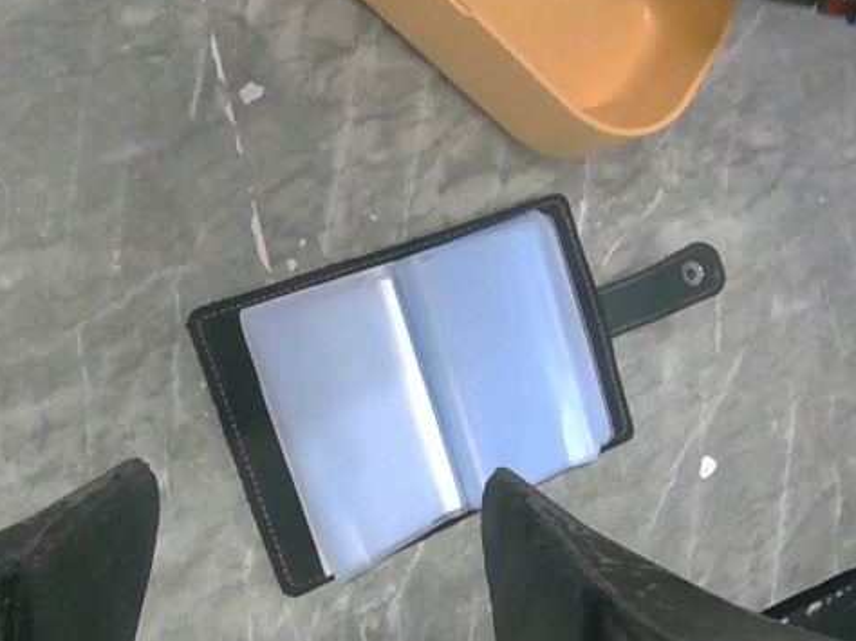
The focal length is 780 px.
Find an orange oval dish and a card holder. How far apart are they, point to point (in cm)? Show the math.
Orange oval dish: at (573, 33), depth ≈ 30.8 cm
Card holder: at (412, 371), depth ≈ 27.9 cm
Difference in the image plane ≈ 15.0 cm
Depth difference = 30.8 - 27.9 = 2.9 cm
Straight-line distance = √(difference in the image plane² + depth difference²) = √(15.0² + 2.9²) = 15.3 cm
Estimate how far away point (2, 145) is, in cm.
24.1
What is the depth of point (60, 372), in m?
0.247
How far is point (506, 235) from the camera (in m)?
0.290
